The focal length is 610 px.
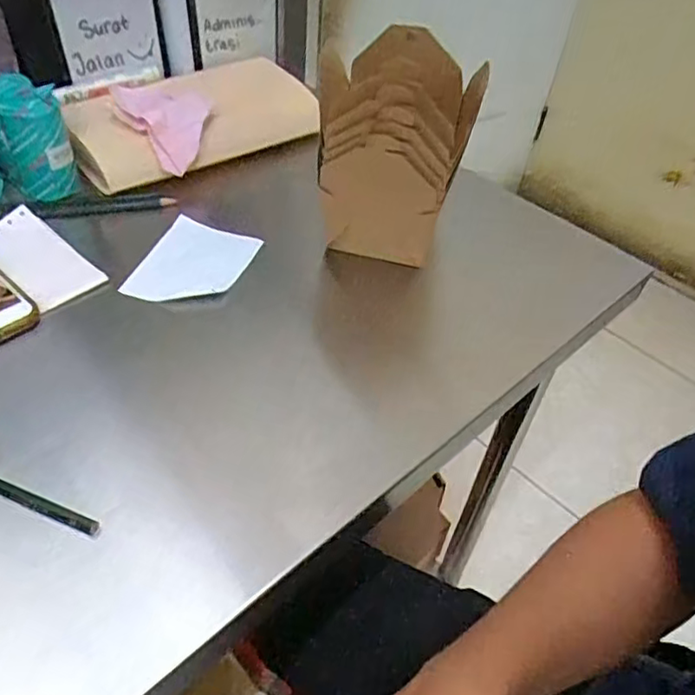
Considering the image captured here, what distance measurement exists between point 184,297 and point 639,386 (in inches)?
49.44

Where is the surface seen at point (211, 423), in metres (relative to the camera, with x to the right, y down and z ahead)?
(-0.151, 0.084, 0.679)

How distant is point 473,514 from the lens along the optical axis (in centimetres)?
91.9

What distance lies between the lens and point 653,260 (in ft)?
4.739

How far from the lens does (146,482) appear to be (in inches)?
26.80

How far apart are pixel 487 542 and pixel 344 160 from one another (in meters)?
0.870

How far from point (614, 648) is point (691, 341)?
1216 millimetres

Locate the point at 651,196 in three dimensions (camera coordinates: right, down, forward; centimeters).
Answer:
(63.2, -31.4, 127.5)

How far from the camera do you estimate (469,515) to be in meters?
0.920

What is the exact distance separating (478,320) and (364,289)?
0.121m

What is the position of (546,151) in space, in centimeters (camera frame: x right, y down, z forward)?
(40.6, -40.1, 125.3)

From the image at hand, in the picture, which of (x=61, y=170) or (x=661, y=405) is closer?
(x=61, y=170)

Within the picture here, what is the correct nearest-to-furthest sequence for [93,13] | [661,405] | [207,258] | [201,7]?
[207,258], [93,13], [201,7], [661,405]

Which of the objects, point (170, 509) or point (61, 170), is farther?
point (170, 509)

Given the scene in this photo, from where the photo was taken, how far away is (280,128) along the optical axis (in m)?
0.760

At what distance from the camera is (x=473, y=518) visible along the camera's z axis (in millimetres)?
919

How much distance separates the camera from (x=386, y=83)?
42.0 centimetres

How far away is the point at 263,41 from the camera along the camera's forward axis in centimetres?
84.0

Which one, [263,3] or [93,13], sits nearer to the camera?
[93,13]

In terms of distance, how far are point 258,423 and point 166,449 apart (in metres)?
0.105

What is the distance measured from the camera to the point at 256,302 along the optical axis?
631 mm

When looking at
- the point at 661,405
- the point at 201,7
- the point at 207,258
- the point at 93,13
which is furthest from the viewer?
the point at 661,405

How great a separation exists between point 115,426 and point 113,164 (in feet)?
0.893
